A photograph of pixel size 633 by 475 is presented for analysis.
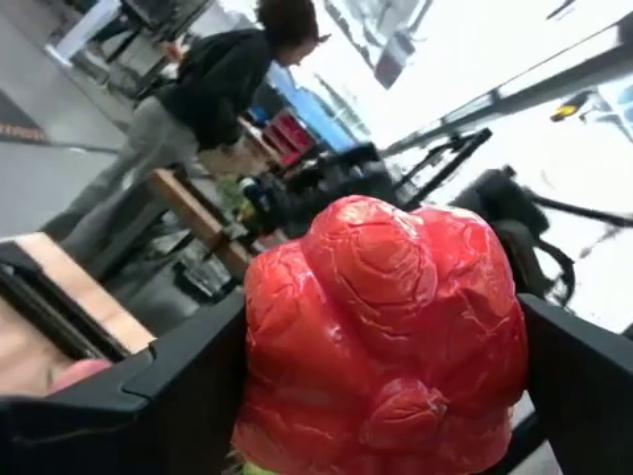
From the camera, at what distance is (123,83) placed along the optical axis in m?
5.57

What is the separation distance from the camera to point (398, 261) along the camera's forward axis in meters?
0.08

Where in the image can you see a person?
[212,91]

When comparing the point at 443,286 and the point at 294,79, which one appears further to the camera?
the point at 294,79

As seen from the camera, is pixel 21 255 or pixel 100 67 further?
pixel 100 67

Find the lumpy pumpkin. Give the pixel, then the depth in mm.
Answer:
[381,329], 82 mm

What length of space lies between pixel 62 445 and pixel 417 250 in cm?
6.5

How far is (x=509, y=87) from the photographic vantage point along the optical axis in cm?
230.2

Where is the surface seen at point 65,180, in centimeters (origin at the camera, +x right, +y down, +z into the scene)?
(-166.9, -38.2, 298.3)

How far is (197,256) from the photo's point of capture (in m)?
2.82

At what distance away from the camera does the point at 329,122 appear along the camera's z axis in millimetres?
5402

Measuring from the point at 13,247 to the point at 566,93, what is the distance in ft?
6.88

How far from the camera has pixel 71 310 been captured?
0.67 m

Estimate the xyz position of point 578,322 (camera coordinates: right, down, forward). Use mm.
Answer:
(53, 17, 82)

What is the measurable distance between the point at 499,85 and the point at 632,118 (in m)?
0.72

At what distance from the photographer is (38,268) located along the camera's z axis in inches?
26.71

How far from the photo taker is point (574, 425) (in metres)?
0.08

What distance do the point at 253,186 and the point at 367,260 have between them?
5.227 feet

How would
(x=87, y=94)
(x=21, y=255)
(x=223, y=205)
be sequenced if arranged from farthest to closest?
(x=87, y=94)
(x=223, y=205)
(x=21, y=255)
